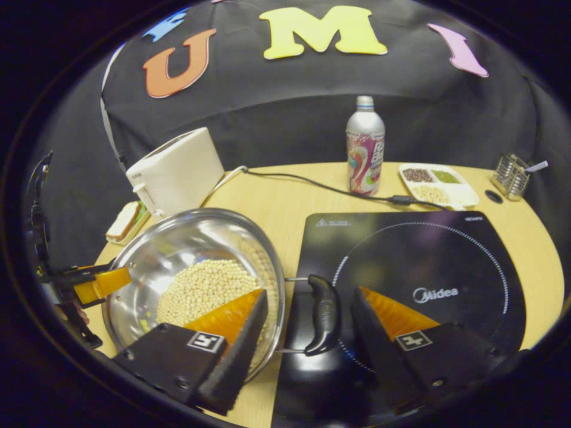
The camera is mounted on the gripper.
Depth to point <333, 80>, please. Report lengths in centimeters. 38.4 centimeters
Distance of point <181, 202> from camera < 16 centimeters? no
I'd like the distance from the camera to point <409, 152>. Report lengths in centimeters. 46.8 centimeters
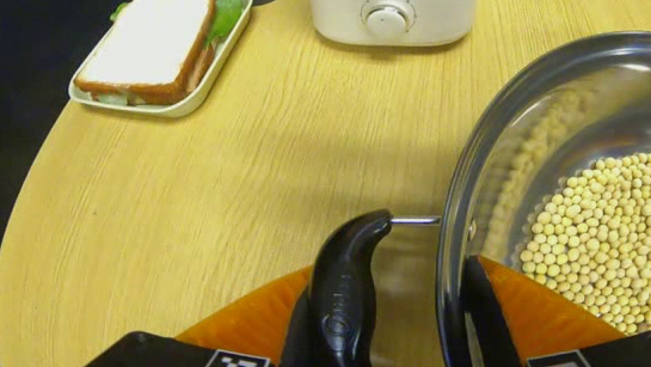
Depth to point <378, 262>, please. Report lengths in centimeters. 18.9 centimeters
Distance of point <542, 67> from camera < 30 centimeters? yes
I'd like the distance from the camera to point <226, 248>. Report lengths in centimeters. 20.6 centimeters
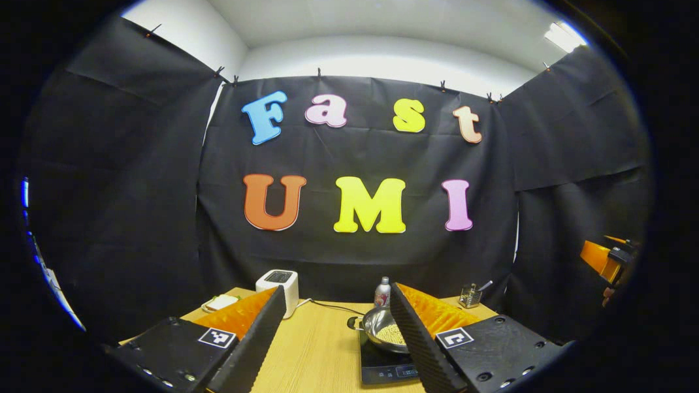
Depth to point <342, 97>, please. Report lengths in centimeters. 104.2 centimeters
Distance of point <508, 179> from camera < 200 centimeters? yes
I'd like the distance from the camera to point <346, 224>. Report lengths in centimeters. 96.1 centimeters
